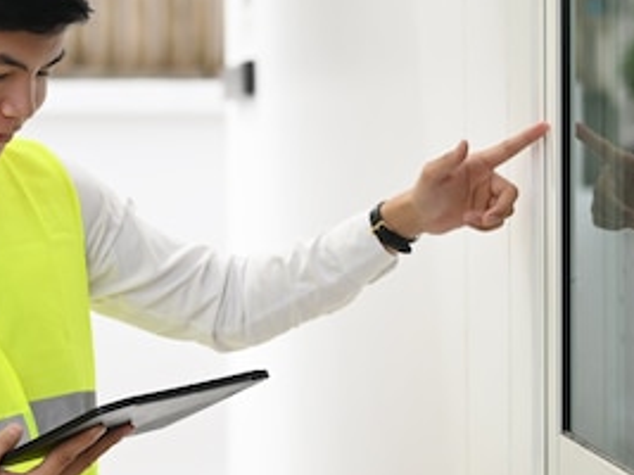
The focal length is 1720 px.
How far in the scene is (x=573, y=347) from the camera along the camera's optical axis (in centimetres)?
155

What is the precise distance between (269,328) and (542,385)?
470mm

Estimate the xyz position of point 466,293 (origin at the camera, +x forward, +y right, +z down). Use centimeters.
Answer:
(183, 16, 6)

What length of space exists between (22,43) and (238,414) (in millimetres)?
3081

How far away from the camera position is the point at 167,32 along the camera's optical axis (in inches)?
274

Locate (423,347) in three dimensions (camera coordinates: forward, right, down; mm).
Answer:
(2016, 125, 129)

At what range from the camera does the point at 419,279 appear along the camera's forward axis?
2.06m

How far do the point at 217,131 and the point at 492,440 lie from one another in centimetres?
499

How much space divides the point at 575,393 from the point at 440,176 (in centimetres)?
27

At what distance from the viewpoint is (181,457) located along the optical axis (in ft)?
22.1

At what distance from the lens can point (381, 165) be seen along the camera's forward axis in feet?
7.39

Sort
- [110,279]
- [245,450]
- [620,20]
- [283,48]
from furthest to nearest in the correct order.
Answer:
[245,450] → [283,48] → [110,279] → [620,20]

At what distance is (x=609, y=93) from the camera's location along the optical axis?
56.1 inches

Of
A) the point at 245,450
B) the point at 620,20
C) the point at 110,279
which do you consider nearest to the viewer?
the point at 620,20

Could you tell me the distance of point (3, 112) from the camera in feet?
5.50

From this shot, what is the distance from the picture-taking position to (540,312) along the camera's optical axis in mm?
1581

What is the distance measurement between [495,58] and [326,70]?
3.57 ft

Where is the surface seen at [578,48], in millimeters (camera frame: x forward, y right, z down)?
(1492, 228, -164)

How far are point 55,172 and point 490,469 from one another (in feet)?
1.86

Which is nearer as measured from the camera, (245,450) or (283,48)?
(283,48)

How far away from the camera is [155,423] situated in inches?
61.8

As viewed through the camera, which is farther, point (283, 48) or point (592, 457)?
point (283, 48)

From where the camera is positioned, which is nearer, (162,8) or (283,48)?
(283,48)
